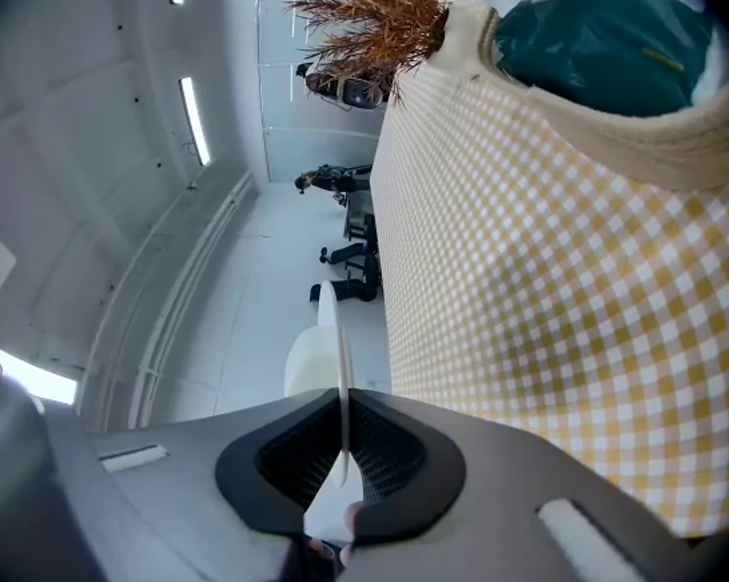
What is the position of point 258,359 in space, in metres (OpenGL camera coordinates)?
(-1.220, -0.806, -2.099)

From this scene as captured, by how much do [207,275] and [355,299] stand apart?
88.38 inches

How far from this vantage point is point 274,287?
2613mm

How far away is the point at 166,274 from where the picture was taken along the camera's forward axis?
218.1 cm

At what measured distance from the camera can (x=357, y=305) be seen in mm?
2709

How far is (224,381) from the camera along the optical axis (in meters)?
1.888

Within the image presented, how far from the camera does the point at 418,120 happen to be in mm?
431

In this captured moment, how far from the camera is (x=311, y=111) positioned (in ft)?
8.077

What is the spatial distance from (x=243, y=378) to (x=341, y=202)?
9.128 feet

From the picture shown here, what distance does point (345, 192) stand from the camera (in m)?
2.929

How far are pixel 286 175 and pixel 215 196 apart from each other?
144.8cm

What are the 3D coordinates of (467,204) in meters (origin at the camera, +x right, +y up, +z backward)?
(0.154, 0.126, -0.271)

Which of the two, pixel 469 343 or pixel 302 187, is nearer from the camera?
pixel 469 343

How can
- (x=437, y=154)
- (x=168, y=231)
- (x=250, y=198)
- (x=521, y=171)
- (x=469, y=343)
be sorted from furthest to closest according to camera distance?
(x=250, y=198) > (x=168, y=231) > (x=437, y=154) > (x=469, y=343) > (x=521, y=171)

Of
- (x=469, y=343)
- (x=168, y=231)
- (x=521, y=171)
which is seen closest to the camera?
(x=521, y=171)

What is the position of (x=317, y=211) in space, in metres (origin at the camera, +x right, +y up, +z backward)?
(-0.870, 1.483, -3.541)

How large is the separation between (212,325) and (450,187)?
2.858 meters

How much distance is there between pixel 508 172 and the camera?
0.629 ft

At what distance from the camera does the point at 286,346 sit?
7.390ft

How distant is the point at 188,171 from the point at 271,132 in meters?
1.543

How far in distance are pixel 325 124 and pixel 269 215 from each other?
1.843m

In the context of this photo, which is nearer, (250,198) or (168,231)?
(168,231)

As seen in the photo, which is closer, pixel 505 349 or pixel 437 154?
pixel 505 349
